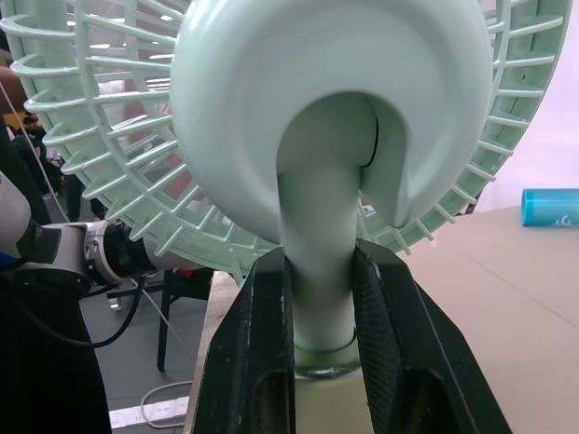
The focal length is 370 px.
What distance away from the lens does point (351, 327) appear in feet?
0.334

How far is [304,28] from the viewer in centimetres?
5.8

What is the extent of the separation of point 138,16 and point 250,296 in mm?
67

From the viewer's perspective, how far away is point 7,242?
0.943 feet

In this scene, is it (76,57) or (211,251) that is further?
(211,251)

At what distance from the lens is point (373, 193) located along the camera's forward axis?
7.4 cm

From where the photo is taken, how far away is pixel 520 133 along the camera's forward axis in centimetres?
10.1

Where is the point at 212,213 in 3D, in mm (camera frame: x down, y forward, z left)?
(-1, 104, 22)

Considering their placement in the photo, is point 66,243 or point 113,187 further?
point 66,243

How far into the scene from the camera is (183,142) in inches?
2.38

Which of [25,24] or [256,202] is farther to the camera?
[25,24]

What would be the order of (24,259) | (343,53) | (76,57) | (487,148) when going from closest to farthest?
(343,53) → (76,57) → (487,148) → (24,259)

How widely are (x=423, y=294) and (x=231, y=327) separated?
0.035 m

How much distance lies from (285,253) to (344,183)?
0.89 inches

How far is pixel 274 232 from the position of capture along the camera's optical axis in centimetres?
6.7

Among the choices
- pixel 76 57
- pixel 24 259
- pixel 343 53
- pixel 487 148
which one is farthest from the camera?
pixel 24 259

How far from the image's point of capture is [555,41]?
3.54 inches

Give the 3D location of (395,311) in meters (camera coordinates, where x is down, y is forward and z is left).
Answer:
(0.017, 0.064, -0.019)

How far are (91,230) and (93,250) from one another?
23 millimetres

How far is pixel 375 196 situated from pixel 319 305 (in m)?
0.034

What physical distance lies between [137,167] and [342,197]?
0.054 meters

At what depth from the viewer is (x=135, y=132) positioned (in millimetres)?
94

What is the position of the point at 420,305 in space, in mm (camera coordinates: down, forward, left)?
(16, 65, -23)
